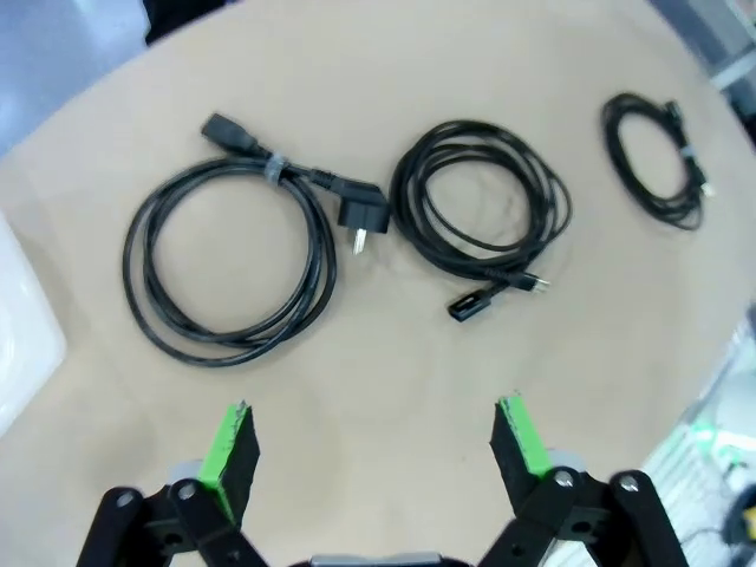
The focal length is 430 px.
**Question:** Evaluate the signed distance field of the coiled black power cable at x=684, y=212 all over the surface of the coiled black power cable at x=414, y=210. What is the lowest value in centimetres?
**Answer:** 6.8 cm

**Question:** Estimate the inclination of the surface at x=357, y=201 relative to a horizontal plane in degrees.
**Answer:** 11°

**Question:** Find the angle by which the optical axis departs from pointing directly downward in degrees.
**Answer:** 13°

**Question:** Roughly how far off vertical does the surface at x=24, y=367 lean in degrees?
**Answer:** 76°

